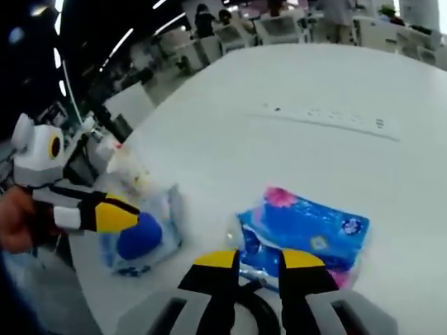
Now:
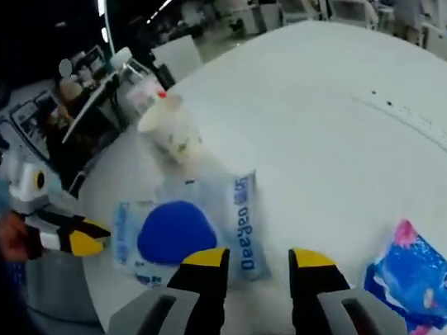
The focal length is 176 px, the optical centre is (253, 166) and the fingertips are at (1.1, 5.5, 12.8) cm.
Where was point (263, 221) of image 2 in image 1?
[186, 214]
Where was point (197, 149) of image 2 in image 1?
[147, 179]
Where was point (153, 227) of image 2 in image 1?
[126, 235]
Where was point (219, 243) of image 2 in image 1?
[163, 233]
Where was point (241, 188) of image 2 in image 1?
[170, 195]
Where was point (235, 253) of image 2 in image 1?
[171, 236]
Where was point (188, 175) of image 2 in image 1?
[143, 196]
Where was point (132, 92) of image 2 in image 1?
[99, 147]
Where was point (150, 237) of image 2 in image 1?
[125, 243]
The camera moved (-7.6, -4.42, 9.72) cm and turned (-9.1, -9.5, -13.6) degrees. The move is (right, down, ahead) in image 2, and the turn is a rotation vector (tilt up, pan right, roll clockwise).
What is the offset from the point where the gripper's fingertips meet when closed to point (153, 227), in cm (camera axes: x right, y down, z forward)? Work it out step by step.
Same point in image 1: (126, 235)
Lens distortion: significant, but it mostly cancels in the depth
Corrected for the turn = (126, 235) rotated by (9.1, 9.5, 13.6) degrees = (161, 176)
Parallax in y = 176 - 227 = -51 px
Pixels from centre = 176 - 166 = 10 px
Depth = (focal length * move down - pixels from centre * move ahead) / parallax = (176 * (-4.42) - 10 * 9.72) / (-51) = (-777.92 - 97.2) / (-51) = -875.12 / (-51) = 17.2 cm
Right of the camera: about -11.7 cm
Down from the camera: about 7.0 cm
From the fingertips = (right, down, depth) - fingertips = (-11.7, 7.0, 17.2) - (1.1, 5.5, 12.8) = (-12.8, 1.5, 4.4) cm
Between the fingers? no
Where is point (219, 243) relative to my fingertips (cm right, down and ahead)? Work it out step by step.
Same point in image 1: (163, 233)
Lens distortion: significant, but it mostly cancels in the depth
Corrected for the turn = (163, 233) rotated by (9.1, 9.5, 13.6) degrees = (191, 182)
Parallax in y = 182 - 243 = -61 px
Pixels from centre = 182 - 166 = 16 px
Depth = (focal length * move down - pixels from centre * move ahead) / parallax = (176 * (-4.42) - 16 * 9.72) / (-61) = (-777.92 - 155.52) / (-61) = -933.44 / (-61) = 15.3 cm
Right of the camera: about -3.2 cm
Down from the camera: about 7.3 cm
From the fingertips = (right, down, depth) - fingertips = (-3.2, 7.3, 15.3) - (1.1, 5.5, 12.8) = (-4.3, 1.8, 2.5) cm
Between the fingers? no
